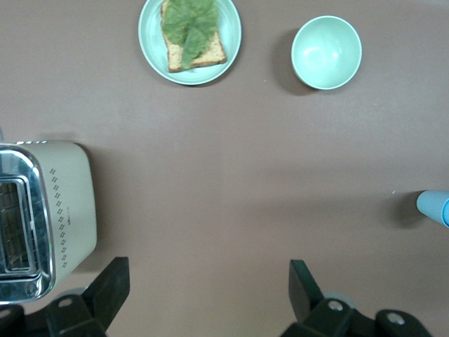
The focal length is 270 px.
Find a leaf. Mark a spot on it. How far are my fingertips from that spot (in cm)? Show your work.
Where the fingertips would meet: at (209, 274), depth ~ 16.4 cm
Leaf: at (191, 20), depth ~ 52.1 cm
Forward = object depth - fingertip depth = 52.1 - 16.4 = 35.7 cm
Right of the fingertips ~ -5.8 cm
Down from the fingertips ~ -35.3 cm
Distance = sqrt(forward**2 + right**2 + down**2) = sqrt(35.7**2 + (-5.8)**2 + (-35.3)**2) = 50.5 cm
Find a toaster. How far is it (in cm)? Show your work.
Pixel: (47, 201)
Edges: (48, 141), (48, 293)
Size in the image = 293 - 141 = 152 px
Physical size ~ 25.6 cm
Depth = focal length * physical size / size in the image = 270 * 25.6 / 152 = 45.5 cm
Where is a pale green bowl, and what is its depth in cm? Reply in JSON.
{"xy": [326, 48], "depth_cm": 55.1}
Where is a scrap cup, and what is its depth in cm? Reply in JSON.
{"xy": [432, 203], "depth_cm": 56.4}
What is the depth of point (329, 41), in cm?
54.3
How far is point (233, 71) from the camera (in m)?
0.56
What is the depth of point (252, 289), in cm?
62.9
